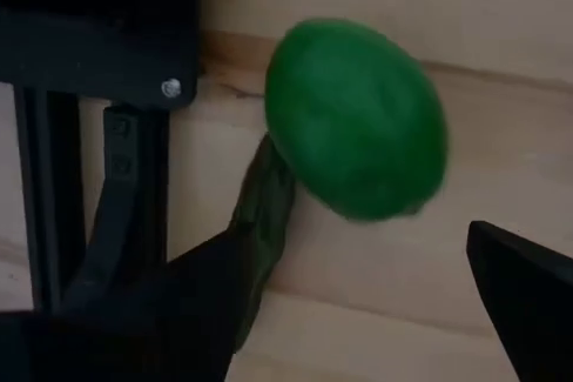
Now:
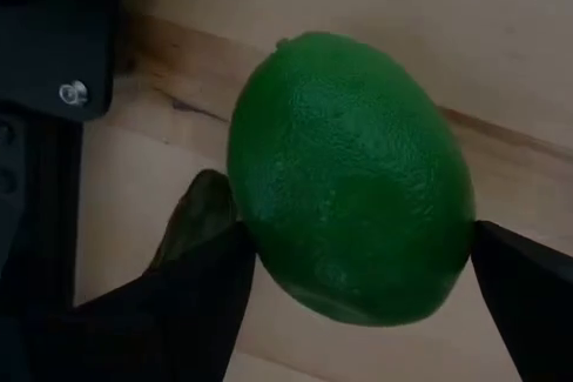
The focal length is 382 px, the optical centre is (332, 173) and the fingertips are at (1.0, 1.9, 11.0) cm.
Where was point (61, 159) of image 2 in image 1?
[158, 148]
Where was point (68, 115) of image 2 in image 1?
[168, 106]
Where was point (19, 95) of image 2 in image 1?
[133, 96]
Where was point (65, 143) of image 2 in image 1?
[159, 136]
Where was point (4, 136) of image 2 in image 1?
[122, 131]
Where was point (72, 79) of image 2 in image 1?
[169, 77]
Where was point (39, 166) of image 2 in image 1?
[145, 152]
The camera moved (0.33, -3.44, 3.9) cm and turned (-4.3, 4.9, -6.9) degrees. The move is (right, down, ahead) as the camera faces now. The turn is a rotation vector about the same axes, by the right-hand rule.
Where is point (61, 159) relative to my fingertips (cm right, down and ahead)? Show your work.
In image 1: (158, 148)
Lens distortion: small
Corrected for the turn = (158, 148) rotated by (4.3, -4.9, 6.9) degrees = (121, 93)
Parallax in y = 93 - 159 = -66 px
Pixels from centre = 93 - 173 = -80 px
Depth = (focal length × move down - pixels from centre × move ahead) / parallax = (382 × (-3.44) - (-80) × 3.9) / (-66) = (-1314.08 - (-312)) / (-66) = -1002.08 / (-66) = 15.2 cm
Right of the camera ≈ -11.0 cm
Down from the camera ≈ -0.6 cm
Offset = (right, down, depth) - fingertips = (-11.0, -0.6, 15.2) - (1.0, 1.9, 11.0) = (-12.0, -2.5, 4.2) cm
Between the fingers? no
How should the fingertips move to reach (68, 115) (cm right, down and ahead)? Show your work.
In image 1: (168, 106)
Lens distortion: small
Corrected for the turn = (168, 106) rotated by (4.3, -4.9, 6.9) degrees = (136, 50)
Parallax in x = 136 - 68 = 68 px
Pixels from centre = 136 - 332 = -196 px
Depth = (focal length × move right - pixels from centre × move ahead) / parallax = (382 × 0.33 - (-196) × 3.9) / 68 = (126.06 - (-764.4)) / 68 = 890.46 / 68 = 13.1 cm
Right of the camera = (x - centre x) × depth / focal length = (68 - 332) × 13.1 / 382 = -9.1 cm
Down from the camera = (y - centre y) × depth / focal length = (115 - 173) × 13.1 / 382 = -2.0 cm
Offset = (right, down, depth) - fingertips = (-9.1, -2.0, 13.1) - (1.0, 1.9, 11.0) = (-10.1, -3.9, 2.1) cm
Between the fingers? no
